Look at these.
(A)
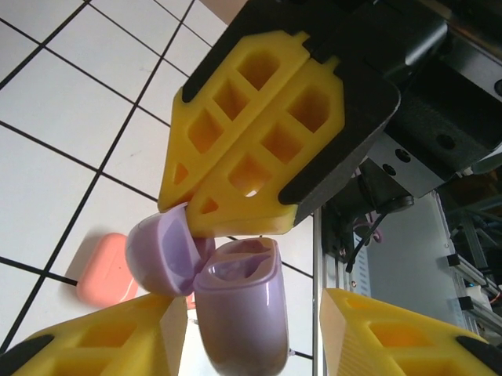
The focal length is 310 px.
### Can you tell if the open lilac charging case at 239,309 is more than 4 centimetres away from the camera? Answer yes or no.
yes

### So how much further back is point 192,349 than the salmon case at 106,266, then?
3.8 centimetres

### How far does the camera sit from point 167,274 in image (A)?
6.9 centimetres

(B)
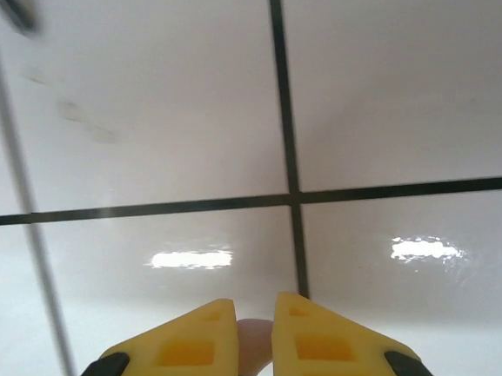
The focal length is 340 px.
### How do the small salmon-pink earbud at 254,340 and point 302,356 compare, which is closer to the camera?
point 302,356

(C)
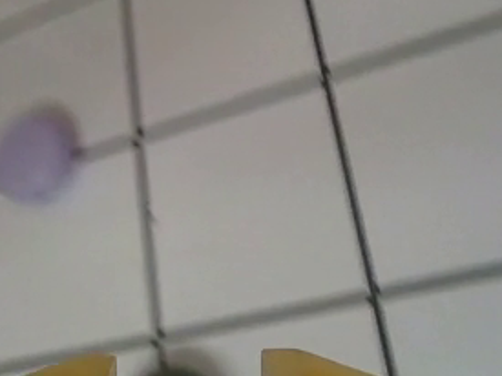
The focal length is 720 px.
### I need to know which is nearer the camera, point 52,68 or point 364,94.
point 364,94

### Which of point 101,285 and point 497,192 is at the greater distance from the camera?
point 101,285

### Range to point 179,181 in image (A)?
9.5 centimetres

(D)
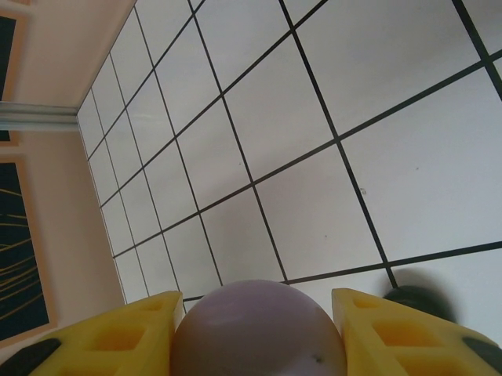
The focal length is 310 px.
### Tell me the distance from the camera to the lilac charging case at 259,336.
7.5 centimetres

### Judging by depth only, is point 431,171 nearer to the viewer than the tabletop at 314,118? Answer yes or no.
yes

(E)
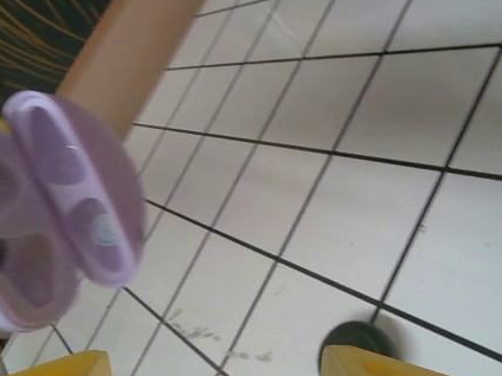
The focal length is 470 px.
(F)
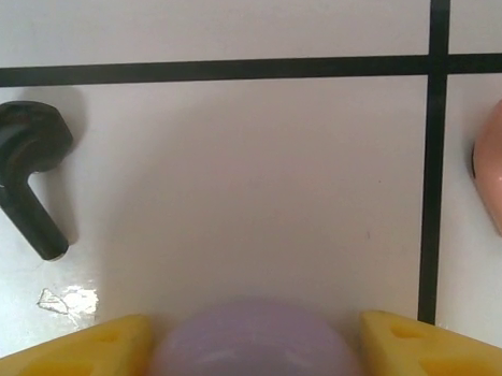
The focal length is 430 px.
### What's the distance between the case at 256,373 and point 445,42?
7.3 centimetres

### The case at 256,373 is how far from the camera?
7.5 centimetres

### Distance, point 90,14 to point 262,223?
5.5 centimetres

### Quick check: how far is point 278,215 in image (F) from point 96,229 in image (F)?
3.9 centimetres

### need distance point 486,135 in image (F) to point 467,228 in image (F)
2.1 centimetres

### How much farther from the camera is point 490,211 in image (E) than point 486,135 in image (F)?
21.0 centimetres

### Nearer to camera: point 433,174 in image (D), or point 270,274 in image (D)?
point 433,174 in image (D)

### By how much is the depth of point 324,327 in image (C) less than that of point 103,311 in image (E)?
21.6 centimetres

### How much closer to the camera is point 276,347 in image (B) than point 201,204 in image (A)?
2.7 centimetres

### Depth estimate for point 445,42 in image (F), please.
8.3 centimetres

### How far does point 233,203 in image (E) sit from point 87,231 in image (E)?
35.6 centimetres

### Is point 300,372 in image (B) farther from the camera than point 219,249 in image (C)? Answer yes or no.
no

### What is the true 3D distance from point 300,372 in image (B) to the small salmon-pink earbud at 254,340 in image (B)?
3.9 centimetres

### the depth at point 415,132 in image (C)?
31.1 centimetres

